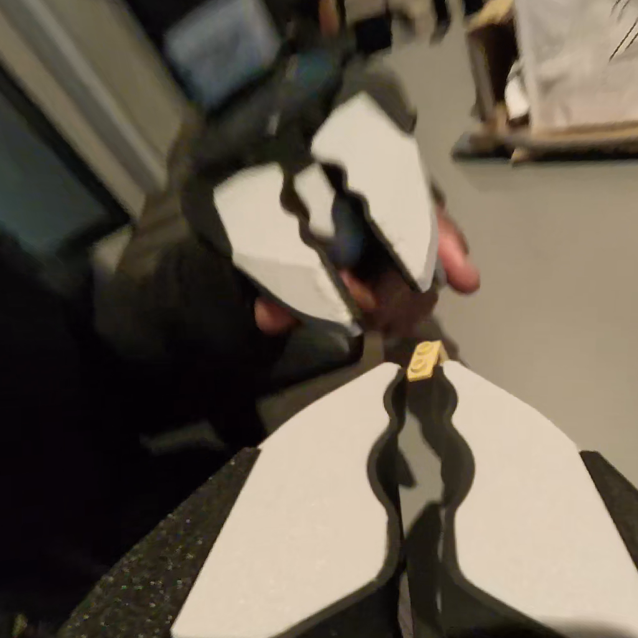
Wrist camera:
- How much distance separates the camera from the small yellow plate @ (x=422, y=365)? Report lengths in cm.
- Approximately 13.5 centimetres.
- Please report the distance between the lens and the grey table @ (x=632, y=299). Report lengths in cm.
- Approximately 26.0 centimetres.
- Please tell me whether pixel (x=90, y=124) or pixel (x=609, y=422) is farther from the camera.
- Pixel (x=90, y=124).
